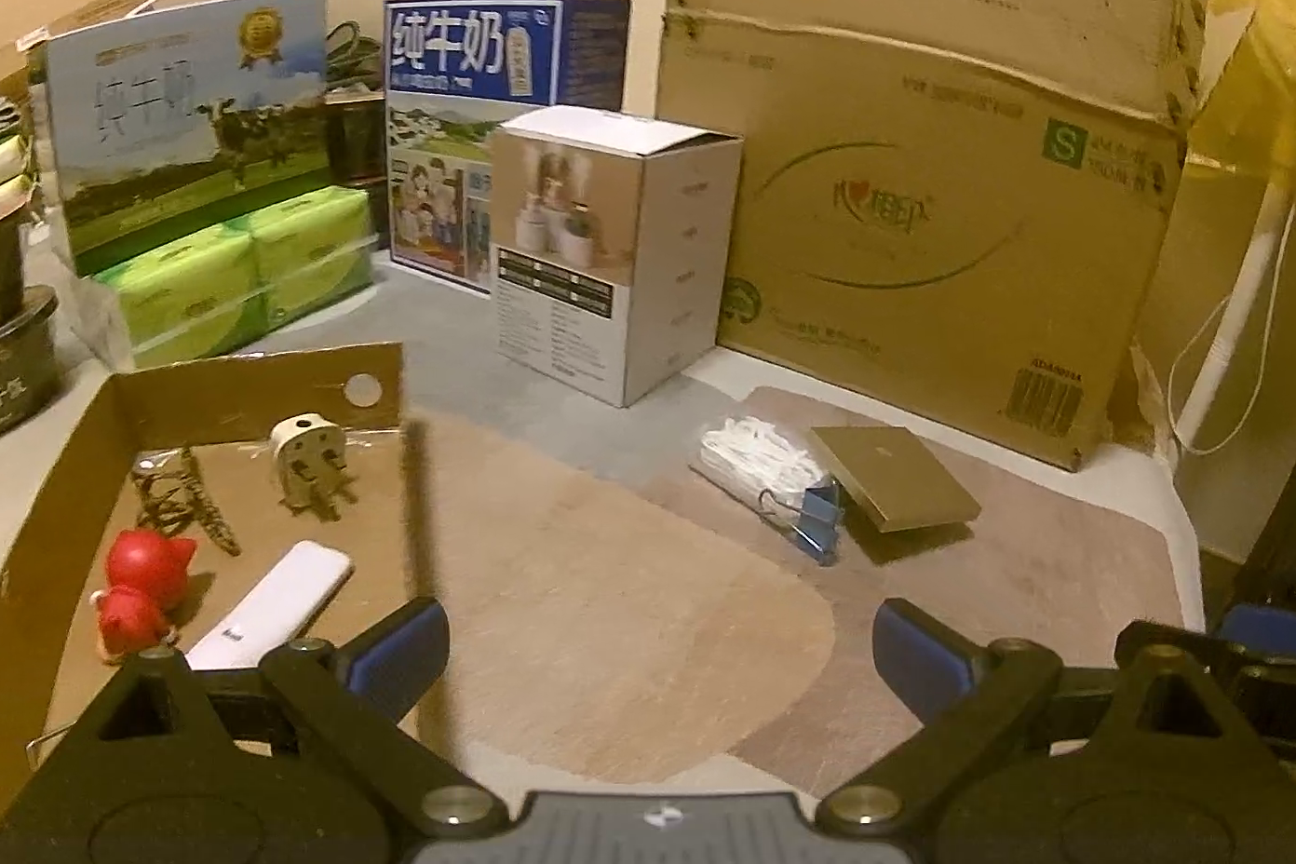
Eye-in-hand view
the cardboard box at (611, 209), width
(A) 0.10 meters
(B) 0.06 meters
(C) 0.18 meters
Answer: (C) 0.18 meters
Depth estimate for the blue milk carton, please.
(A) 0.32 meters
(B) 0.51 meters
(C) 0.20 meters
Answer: (B) 0.51 meters
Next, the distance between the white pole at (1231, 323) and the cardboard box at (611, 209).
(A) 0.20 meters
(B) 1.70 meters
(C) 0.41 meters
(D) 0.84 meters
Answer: (D) 0.84 meters
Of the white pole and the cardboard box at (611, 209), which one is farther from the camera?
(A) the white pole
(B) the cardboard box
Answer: (A) the white pole
